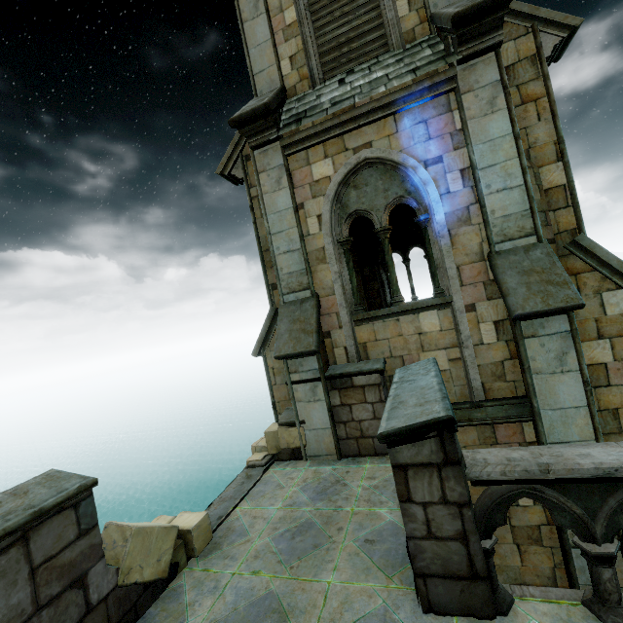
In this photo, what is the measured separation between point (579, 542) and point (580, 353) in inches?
124

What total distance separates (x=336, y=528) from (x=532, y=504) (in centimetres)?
387

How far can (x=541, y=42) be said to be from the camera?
5727 millimetres

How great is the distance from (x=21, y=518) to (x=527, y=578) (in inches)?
298

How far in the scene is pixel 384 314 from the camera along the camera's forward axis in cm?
609

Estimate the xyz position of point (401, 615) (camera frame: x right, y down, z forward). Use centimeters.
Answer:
(81, 272, 279)

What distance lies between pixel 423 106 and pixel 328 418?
242 inches

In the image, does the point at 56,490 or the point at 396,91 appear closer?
the point at 56,490

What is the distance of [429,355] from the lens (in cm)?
593

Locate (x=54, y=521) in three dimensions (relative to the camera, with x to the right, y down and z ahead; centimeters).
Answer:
(-231, 188, 279)

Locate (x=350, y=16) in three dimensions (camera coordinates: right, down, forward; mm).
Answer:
(879, -6587, 6945)

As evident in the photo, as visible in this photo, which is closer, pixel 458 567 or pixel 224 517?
pixel 458 567

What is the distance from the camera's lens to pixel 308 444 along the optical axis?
6.24 metres

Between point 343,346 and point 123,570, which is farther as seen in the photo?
point 343,346

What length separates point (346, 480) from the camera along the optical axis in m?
5.23

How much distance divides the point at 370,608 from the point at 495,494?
1.61 metres

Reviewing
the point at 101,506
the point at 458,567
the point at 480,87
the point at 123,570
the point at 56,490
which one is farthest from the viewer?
the point at 101,506

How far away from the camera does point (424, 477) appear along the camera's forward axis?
2707 millimetres

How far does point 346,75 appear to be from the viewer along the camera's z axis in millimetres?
6895

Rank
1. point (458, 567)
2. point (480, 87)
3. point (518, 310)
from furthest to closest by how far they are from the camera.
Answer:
point (480, 87) → point (518, 310) → point (458, 567)

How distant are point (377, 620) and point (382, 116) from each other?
724 cm

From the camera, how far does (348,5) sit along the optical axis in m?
6.97

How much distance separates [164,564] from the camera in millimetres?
3648
